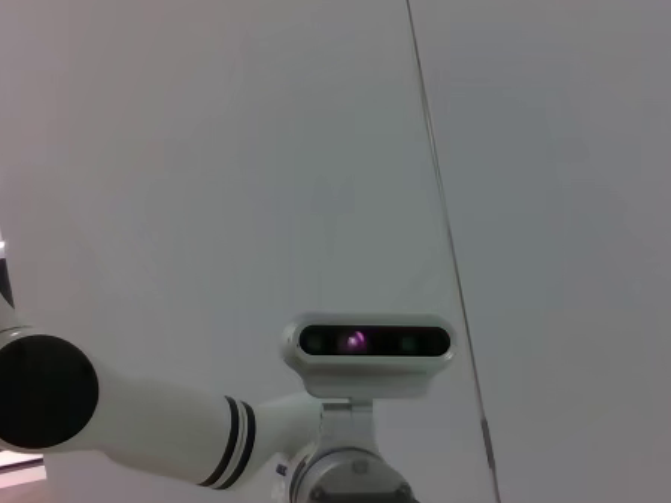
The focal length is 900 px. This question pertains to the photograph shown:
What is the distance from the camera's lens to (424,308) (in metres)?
0.75

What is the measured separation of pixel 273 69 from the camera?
760 millimetres

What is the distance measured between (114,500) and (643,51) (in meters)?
0.58

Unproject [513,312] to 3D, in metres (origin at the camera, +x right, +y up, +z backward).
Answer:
(0.150, -0.051, -0.754)

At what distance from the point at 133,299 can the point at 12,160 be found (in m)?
0.15

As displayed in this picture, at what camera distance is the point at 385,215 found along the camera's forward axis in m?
0.76

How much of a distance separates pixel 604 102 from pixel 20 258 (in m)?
0.50

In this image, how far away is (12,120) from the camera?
0.77 meters

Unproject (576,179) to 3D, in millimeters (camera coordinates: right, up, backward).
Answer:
(201, 60, -751)

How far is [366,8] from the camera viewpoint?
0.76 meters

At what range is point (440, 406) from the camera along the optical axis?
756 mm

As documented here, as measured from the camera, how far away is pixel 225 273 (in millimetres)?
760

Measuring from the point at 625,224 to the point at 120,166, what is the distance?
424 mm

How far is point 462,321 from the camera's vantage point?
2.473ft

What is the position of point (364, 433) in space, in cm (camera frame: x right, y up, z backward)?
(1.6, -9.9, -48.5)

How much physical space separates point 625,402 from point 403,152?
0.28 meters

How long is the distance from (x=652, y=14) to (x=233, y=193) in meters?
0.38

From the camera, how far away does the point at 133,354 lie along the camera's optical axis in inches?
29.94
